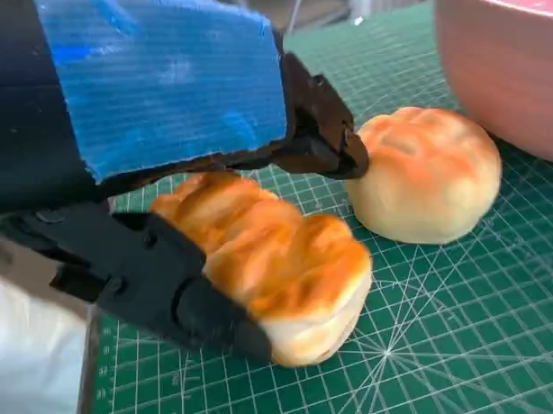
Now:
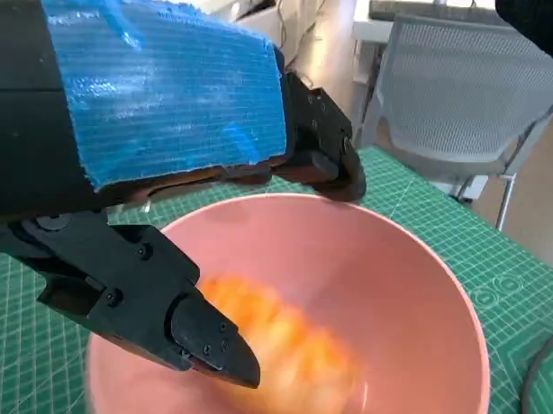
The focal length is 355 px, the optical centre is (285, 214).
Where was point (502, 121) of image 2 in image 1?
out of view
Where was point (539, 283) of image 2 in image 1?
out of view
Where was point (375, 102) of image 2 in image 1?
out of view
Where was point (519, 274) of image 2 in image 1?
out of view
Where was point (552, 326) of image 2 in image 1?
out of view
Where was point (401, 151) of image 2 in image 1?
out of view
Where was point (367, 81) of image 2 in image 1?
out of view
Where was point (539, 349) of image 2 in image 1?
out of view
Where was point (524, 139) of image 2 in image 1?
out of view
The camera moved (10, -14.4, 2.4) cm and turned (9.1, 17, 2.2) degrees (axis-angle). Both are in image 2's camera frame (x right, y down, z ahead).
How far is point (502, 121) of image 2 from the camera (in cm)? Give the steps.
In image 1: out of view, so can't triangulate
Depth ≈ 87.4 cm
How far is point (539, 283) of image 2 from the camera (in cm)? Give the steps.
In image 1: out of view, so can't triangulate
Depth ≈ 33.5 cm
